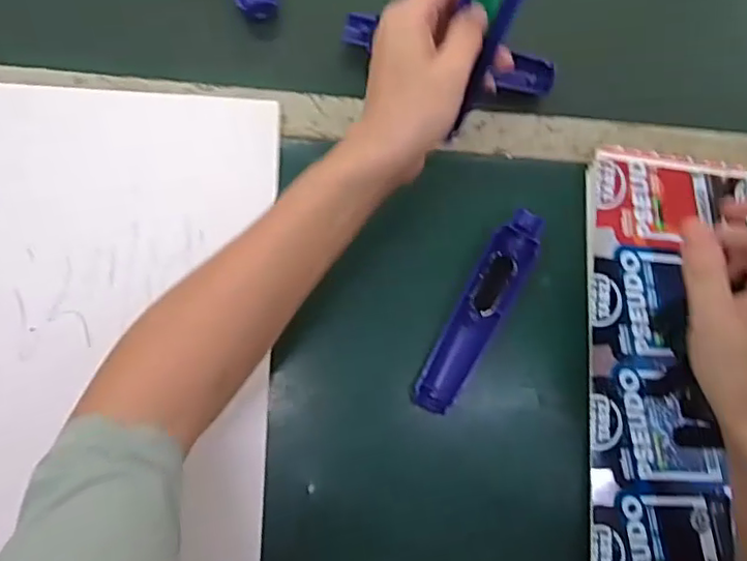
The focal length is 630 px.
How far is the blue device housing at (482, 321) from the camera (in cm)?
48.7
